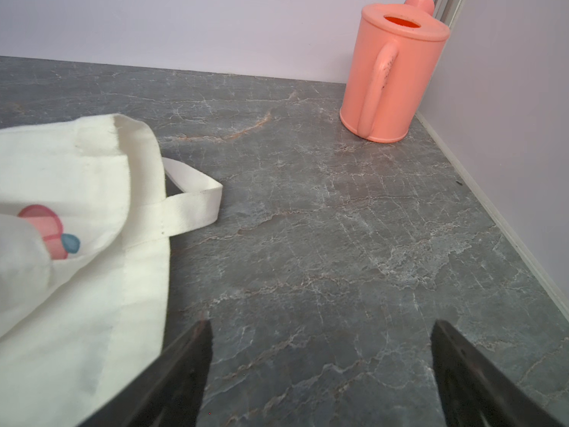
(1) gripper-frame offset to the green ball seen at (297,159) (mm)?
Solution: Not visible
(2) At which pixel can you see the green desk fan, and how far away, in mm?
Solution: No green desk fan in view
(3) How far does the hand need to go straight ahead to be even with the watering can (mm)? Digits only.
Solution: 232
